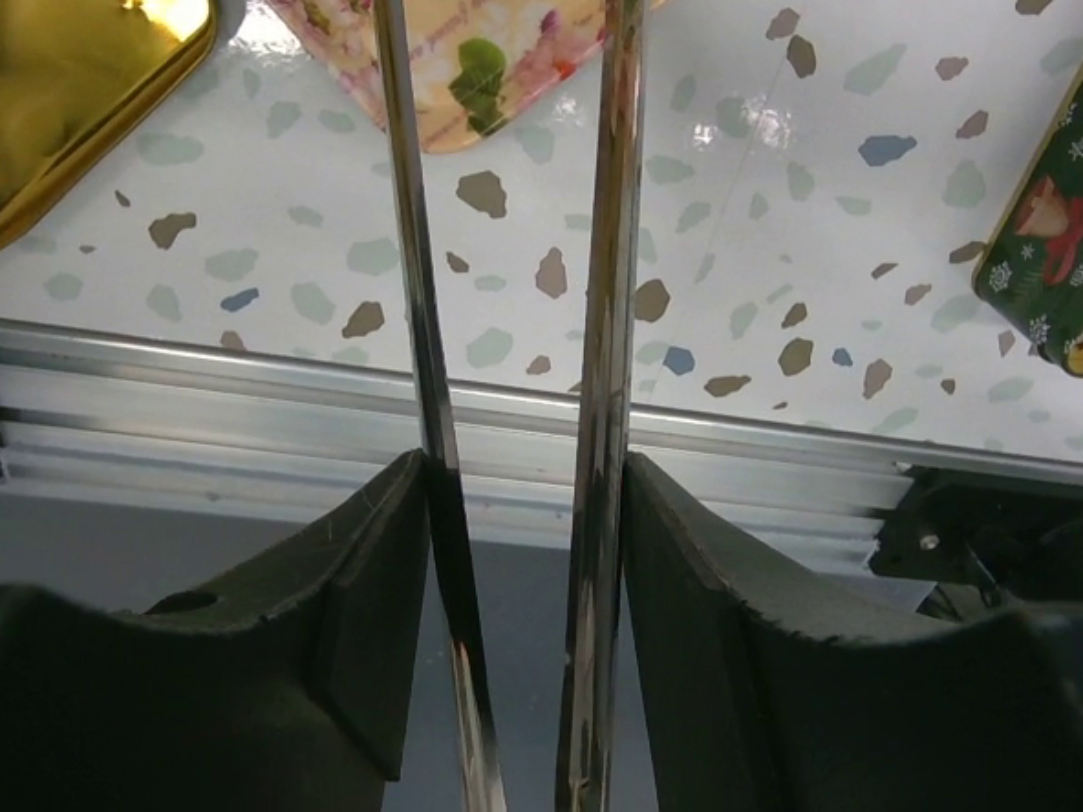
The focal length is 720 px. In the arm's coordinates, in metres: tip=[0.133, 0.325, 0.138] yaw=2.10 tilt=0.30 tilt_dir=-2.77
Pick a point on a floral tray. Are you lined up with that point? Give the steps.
Floral tray: at (503, 8)
Going straight down, the gripper lands at: (510, 234)
Error right in the picture ~ -0.002 m
Error up in the picture ~ 0.074 m
Picture right, in the arm's axes = (cos(yaw), sin(yaw)) = (cos(2.10), sin(2.10)) = (-0.505, 0.863)
Picture up, in the arm's axes = (-sin(yaw), cos(yaw)) = (-0.863, -0.505)
Move = error right * picture right + error up * picture up = -0.002 * (-0.505, 0.863) + 0.074 * (-0.863, -0.505) = (-0.063, -0.039) m
Target = tip + move = (0.133, 0.325) + (-0.063, -0.039) = (0.070, 0.286) m
Distance to move = sqrt((-0.063)**2 + (-0.039)**2) = 0.074 m
Lined up (within 0.02 m)? 0.074 >= 0.02, so no
